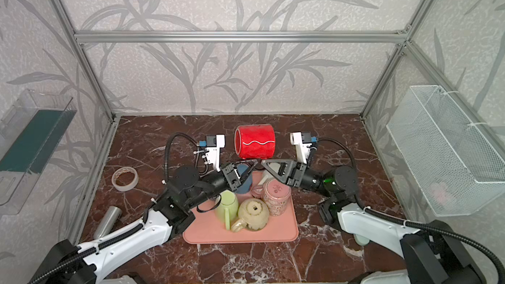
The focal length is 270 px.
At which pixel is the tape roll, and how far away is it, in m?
(130, 186), 0.987 m
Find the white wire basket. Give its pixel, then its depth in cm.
(452, 164), 65.1 cm
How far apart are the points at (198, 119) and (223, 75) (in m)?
0.235
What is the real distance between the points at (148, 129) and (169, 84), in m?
0.221
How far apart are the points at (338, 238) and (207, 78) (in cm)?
78.1
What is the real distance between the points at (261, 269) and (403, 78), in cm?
88.2
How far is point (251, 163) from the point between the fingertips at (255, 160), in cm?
1.5
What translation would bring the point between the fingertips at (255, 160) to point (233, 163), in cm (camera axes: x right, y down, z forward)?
-5.8, 0.4, -3.6
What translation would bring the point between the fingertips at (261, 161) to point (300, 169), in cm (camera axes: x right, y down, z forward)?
8.9, 1.5, -4.8
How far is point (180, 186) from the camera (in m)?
0.559
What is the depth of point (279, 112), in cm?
127.4
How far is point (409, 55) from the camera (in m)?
0.958
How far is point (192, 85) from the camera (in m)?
1.167
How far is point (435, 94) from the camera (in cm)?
82.3
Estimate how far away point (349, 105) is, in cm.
126.2
